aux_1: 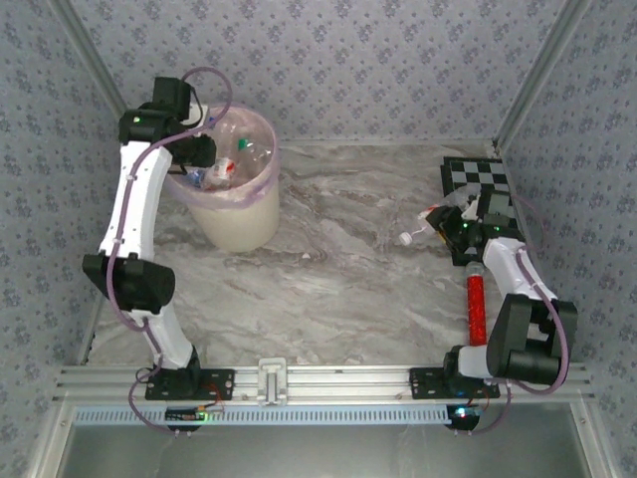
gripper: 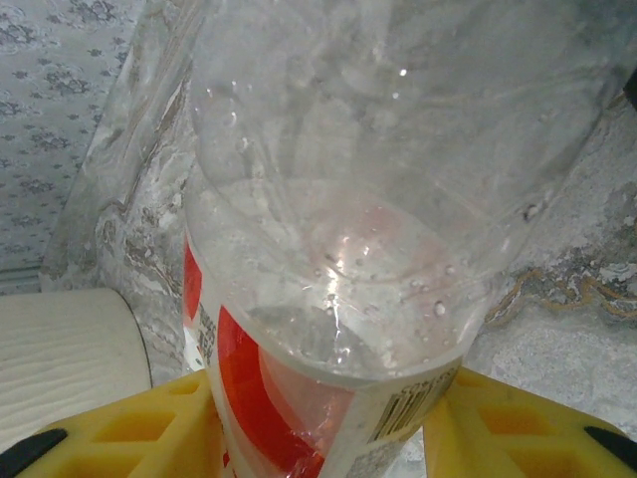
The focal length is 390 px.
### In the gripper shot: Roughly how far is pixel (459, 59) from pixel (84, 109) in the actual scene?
52.9 cm

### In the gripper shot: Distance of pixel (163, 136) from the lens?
38.7 cm

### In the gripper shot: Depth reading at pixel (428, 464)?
8.4 cm

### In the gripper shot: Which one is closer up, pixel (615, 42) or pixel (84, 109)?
Pixel (615, 42)

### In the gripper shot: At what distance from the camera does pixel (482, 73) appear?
17.4 cm

